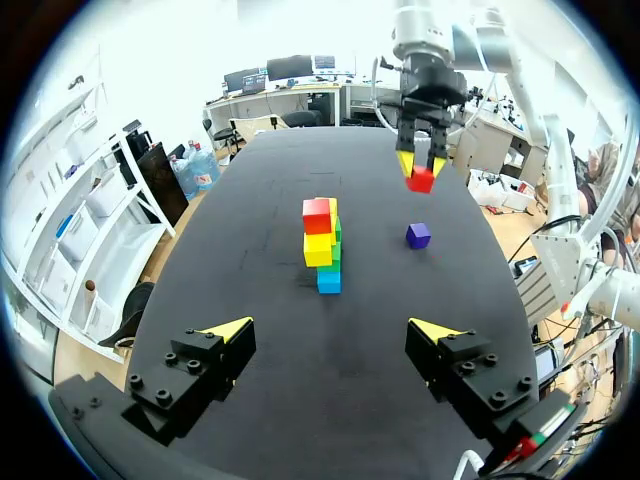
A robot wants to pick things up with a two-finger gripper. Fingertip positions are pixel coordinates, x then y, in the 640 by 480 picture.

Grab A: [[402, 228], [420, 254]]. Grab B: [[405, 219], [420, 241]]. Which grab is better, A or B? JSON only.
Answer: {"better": "A", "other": "finger_hits_object"}

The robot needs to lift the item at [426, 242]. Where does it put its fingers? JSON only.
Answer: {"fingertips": [[397, 242], [432, 234]]}

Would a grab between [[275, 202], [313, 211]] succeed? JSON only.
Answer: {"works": false, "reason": "finger_hits_object"}

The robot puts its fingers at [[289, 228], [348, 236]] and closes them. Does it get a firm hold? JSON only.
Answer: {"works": true}

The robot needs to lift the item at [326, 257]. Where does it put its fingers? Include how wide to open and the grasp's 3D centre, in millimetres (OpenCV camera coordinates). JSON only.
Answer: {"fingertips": [[296, 225], [343, 225]], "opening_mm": 57, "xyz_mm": [-12, -23, 255]}

